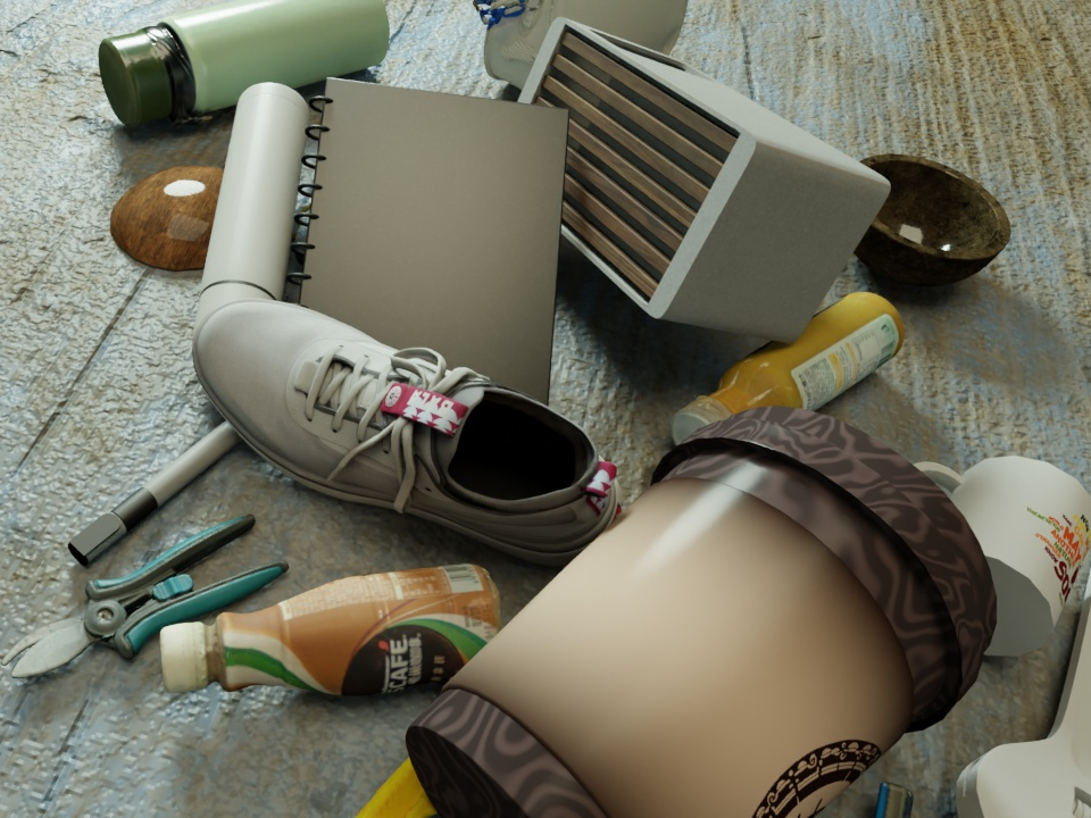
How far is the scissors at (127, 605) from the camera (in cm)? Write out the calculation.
Edges: (2, 659), (252, 526)
True span parallel to the image plane: about 14.8 cm
Span in the image = sqrt((252 - 2)^2 + (659 - 526)^2) = 283 px
Focal length: about 1040 px
Distance = focal length * true span / span in the image = 1040 * 14.8 / 283 = 54.4 cm
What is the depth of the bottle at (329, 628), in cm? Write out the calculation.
Edges: (160, 660), (499, 619)
True span parallel to the image plane: about 17.0 cm
Span in the image = sqrt((499 - 160)^2 + (660 - 619)^2) = 341 px
Distance = focal length * true span / span in the image = 1040 * 17.0 / 341 = 51.8 cm
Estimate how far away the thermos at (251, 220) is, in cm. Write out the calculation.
Edges: (276, 83), (240, 299)
True span parallel to the image plane: about 14.7 cm
Span in the image = sqrt((276 - 240)^2 + (299 - 83)^2) = 219 px
Distance = focal length * true span / span in the image = 1040 * 14.7 / 219 = 69.8 cm
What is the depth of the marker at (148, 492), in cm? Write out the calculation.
Edges: (74, 557), (232, 428)
True span parallel to the image plane: about 11.7 cm
Span in the image = sqrt((232 - 74)^2 + (557 - 428)^2) = 204 px
Distance = focal length * true span / span in the image = 1040 * 11.7 / 204 = 59.6 cm
